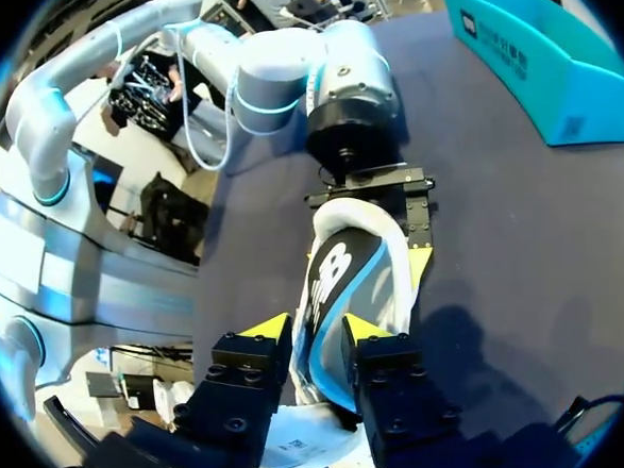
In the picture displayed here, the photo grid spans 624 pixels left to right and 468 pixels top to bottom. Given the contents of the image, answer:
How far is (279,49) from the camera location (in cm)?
20.7

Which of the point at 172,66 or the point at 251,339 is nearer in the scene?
the point at 251,339

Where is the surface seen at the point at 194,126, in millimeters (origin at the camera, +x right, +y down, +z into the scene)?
(-832, -753, 1283)

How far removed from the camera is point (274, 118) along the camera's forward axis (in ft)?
1.01

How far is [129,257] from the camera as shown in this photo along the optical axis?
53.6cm

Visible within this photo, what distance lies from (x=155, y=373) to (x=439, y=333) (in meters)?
3.27

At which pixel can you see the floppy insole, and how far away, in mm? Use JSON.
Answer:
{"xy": [335, 274], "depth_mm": 138}

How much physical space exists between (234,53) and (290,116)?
16.2 cm

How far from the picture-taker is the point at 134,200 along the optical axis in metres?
2.12

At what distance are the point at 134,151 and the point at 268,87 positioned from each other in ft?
9.84

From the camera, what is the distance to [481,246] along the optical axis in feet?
0.60

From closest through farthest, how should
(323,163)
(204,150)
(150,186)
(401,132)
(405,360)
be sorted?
(405,360)
(323,163)
(401,132)
(204,150)
(150,186)

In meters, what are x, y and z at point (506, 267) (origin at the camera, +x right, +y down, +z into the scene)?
(0.195, 0.034, 0.161)

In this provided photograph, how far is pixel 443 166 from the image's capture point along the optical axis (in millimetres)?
231

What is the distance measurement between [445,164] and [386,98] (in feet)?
0.35

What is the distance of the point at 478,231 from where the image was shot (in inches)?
7.43

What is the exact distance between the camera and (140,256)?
1.917ft

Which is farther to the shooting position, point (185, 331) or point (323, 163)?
point (185, 331)
